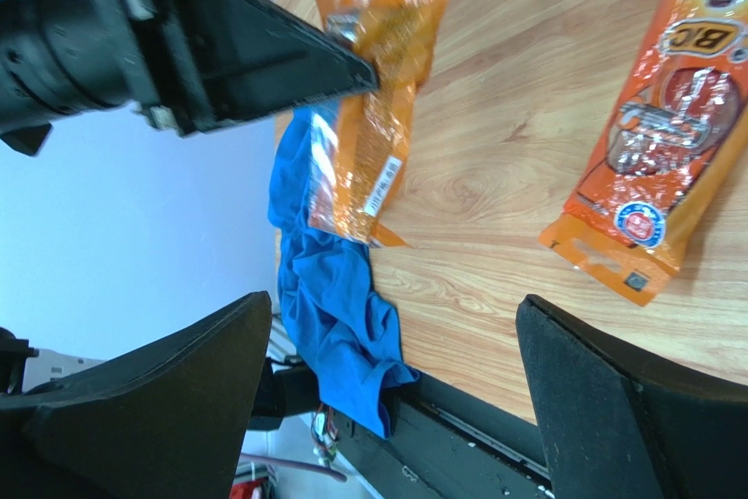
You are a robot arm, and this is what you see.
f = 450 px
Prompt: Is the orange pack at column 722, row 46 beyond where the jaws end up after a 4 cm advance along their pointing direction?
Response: yep

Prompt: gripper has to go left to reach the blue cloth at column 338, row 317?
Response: yep

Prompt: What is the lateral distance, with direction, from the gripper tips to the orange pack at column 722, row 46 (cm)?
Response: right: 13.8

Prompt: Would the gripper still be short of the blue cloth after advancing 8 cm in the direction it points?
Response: yep

